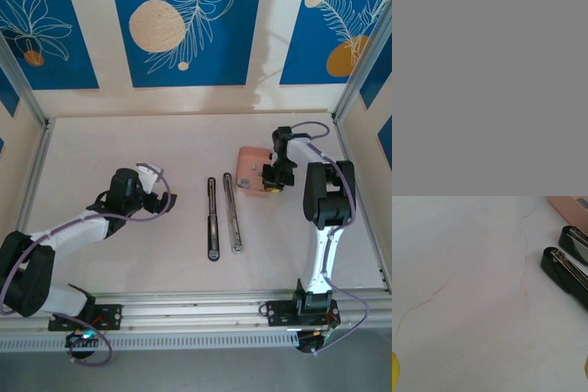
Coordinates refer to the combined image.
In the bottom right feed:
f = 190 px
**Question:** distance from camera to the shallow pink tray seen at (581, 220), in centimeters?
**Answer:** 29.7 cm.

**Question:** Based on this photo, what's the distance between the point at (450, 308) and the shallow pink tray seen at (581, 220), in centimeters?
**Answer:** 24.6 cm.

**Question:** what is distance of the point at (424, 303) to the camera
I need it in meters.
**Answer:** 0.238 m.

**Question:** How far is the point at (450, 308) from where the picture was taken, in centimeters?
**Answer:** 23.5 cm.

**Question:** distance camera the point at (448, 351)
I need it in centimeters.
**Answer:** 20.8 cm.

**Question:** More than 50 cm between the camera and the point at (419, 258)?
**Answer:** Nope.

